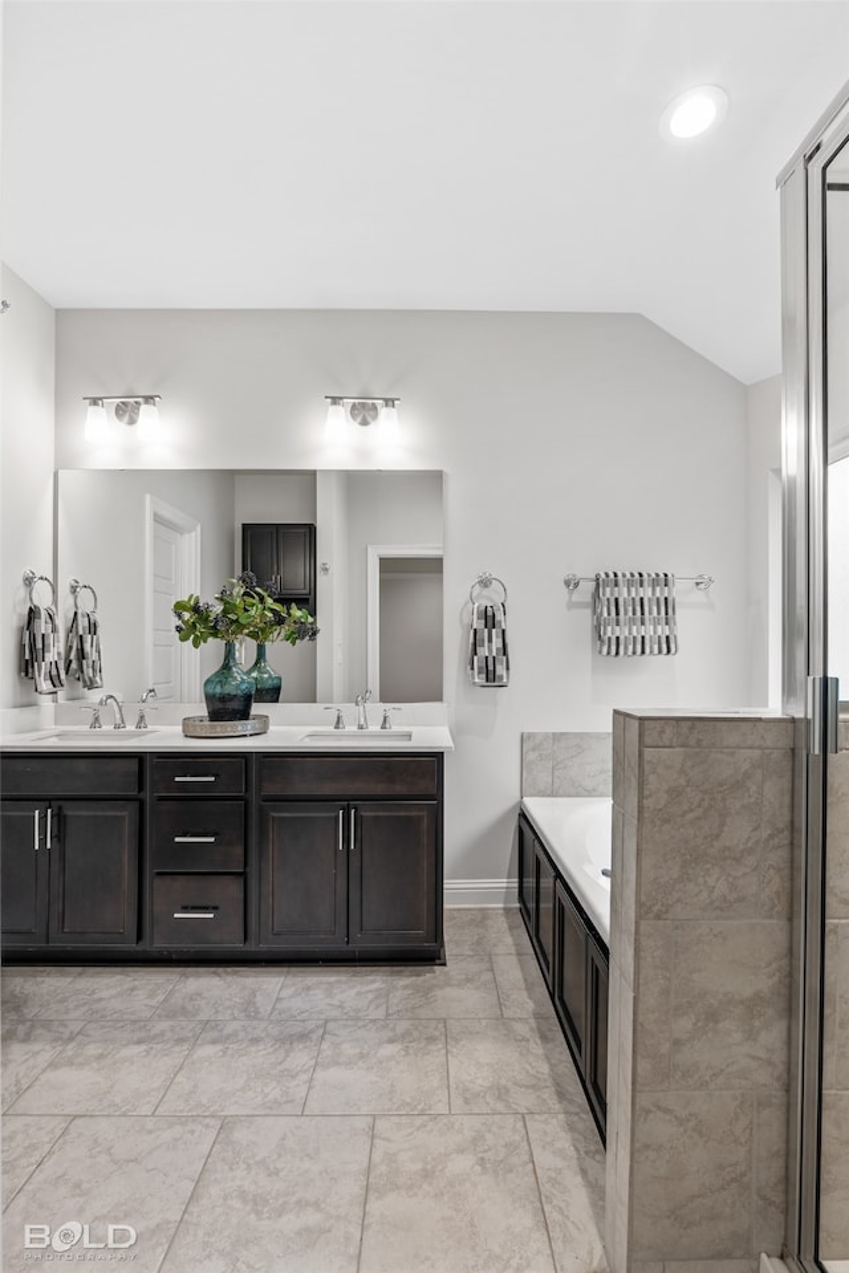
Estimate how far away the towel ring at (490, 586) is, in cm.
336.1
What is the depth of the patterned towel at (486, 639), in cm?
327.3
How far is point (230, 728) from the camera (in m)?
2.916
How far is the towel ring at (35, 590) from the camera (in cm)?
311.8
